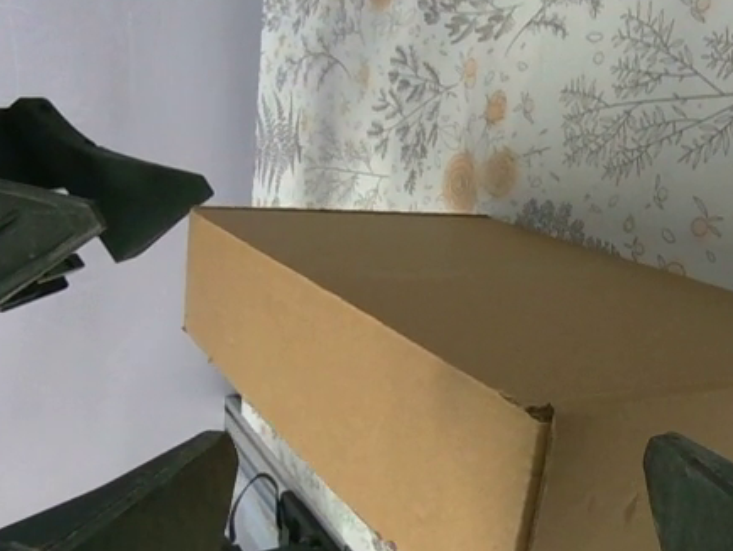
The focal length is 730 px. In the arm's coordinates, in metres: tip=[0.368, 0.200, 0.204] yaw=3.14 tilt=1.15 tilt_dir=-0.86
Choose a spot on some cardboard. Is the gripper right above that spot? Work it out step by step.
Cardboard: pixel (465, 357)
Spot straight below the gripper: (507, 427)
Gap right in the image ≈ -0.024 m
Gap up in the image ≈ 0.012 m
Image right, in the arm's axes = (cos(yaw), sin(yaw)) = (cos(3.14), sin(3.14)) = (-1.000, 0.002)
Image up, in the arm's axes = (-sin(yaw), cos(yaw)) = (-0.002, -1.000)
Move = gap right × image right + gap up × image up = -0.024 × (-1.000, 0.002) + 0.012 × (-0.002, -1.000) = (0.024, -0.012) m
Goal = tip + move = (0.368, 0.200) + (0.024, -0.012) = (0.392, 0.188) m
Length of the move = √(0.024² + (-0.012)²) = 0.027 m
Lined up (within 0.02 m)? 0.027 ≥ 0.02, so no
